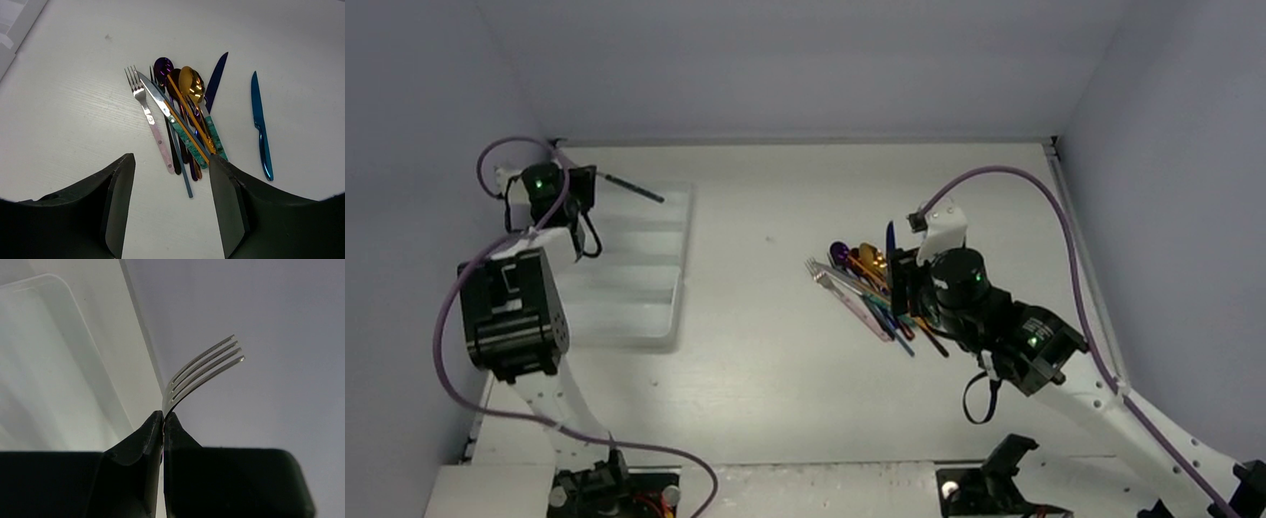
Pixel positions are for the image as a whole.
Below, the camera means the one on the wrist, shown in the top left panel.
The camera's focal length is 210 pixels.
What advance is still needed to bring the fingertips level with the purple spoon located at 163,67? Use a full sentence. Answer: The gripper's remaining advance to be level with the purple spoon located at 163,67 is 270 millimeters.
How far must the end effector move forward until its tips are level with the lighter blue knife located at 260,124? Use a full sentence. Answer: The lighter blue knife located at 260,124 lies ahead of the gripper tips, along the gripper axis, by 183 millimeters.
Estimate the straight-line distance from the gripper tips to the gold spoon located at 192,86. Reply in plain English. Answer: Straight-line range from the fingertips to the gold spoon located at 192,86: 262 millimeters.
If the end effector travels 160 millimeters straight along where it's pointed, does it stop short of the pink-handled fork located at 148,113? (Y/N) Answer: Y
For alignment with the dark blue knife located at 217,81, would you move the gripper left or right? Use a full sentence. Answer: In the photo, the dark blue knife located at 217,81 is found to the right of the gripper.
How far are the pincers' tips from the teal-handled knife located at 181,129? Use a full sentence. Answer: The distance separating the teal-handled knife located at 181,129 from the fingertips is 236 millimeters.
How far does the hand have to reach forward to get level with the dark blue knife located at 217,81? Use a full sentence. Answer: The forward distance from the fingertips along the tool axis to the dark blue knife located at 217,81 is 264 millimeters.
